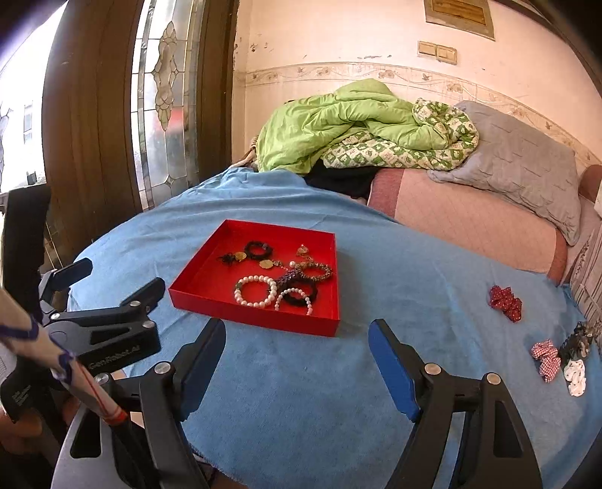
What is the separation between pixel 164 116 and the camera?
0.79 meters

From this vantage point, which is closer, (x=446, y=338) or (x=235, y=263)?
(x=446, y=338)

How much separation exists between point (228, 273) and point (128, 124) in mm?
866

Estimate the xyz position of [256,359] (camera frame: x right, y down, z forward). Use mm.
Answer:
(-49, 118, 253)

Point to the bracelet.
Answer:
(255, 290)

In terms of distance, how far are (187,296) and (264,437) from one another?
0.20m

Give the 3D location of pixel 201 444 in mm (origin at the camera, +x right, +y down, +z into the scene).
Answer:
(-93, 180, 157)

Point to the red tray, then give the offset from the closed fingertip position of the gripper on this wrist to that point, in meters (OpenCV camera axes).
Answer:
(211, 301), offset (-0.113, 0.018, 0.154)

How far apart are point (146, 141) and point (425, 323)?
45.96 inches

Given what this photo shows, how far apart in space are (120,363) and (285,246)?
0.39 metres

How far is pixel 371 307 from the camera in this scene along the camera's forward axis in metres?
0.35

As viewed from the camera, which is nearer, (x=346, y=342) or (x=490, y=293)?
(x=346, y=342)

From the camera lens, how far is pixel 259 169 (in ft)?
2.85

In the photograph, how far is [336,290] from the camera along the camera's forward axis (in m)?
0.32

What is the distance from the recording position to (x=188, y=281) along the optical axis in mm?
342

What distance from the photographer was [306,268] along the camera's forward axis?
413 mm

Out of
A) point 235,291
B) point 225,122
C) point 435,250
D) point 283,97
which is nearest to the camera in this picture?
point 235,291

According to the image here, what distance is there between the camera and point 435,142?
543mm

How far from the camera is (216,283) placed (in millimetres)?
358
